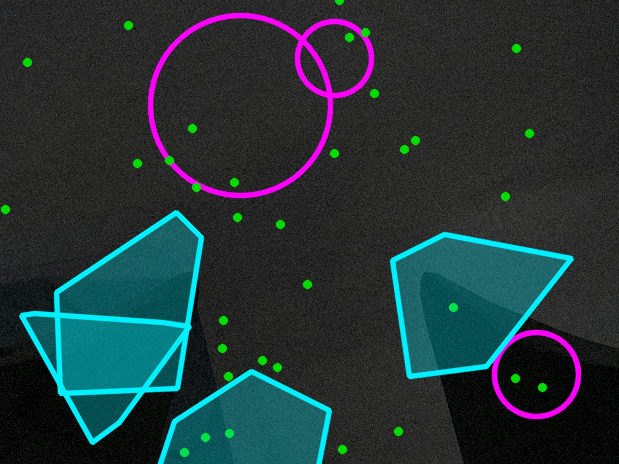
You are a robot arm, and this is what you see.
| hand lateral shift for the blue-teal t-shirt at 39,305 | left: 14 centimetres |
